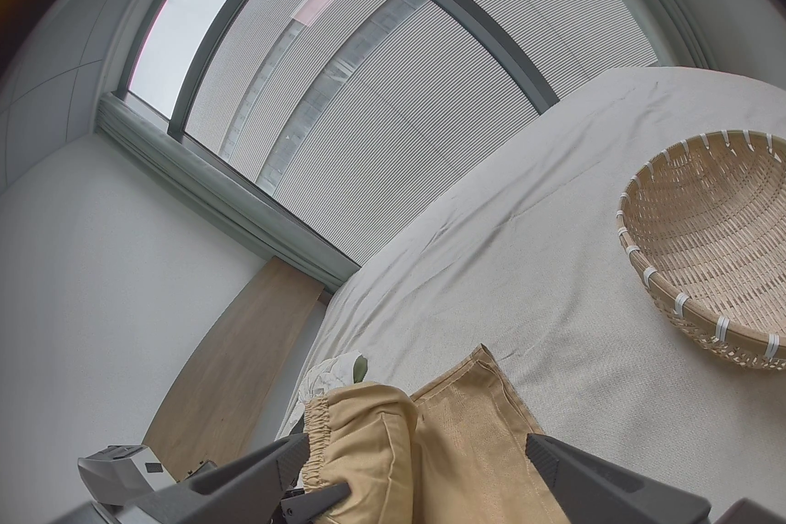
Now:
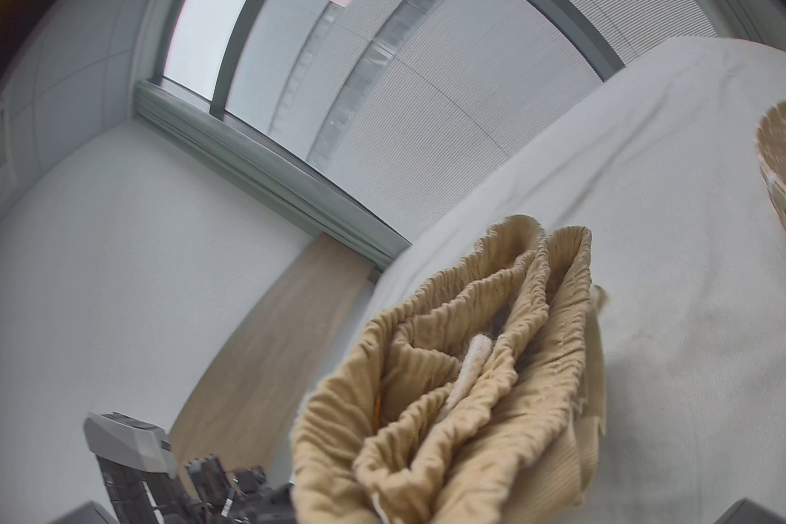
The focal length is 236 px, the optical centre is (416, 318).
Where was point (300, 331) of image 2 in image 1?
[255, 354]
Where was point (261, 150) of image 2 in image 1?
[216, 175]
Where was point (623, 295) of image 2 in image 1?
[505, 323]
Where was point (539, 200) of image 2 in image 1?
[462, 236]
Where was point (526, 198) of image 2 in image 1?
[453, 233]
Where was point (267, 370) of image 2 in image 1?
[224, 393]
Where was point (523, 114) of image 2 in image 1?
[462, 147]
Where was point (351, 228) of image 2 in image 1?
[302, 252]
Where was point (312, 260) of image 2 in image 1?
[265, 283]
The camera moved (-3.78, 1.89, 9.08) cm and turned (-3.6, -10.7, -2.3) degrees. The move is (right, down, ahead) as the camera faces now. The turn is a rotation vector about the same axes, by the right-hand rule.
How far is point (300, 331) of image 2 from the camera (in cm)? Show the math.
Match in image 1: (255, 354)
Lens distortion: too large to triangulate
Depth ≈ 102.7 cm
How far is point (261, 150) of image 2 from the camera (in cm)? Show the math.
Match in image 1: (216, 175)
Lens distortion: too large to triangulate
Depth ≈ 98.2 cm
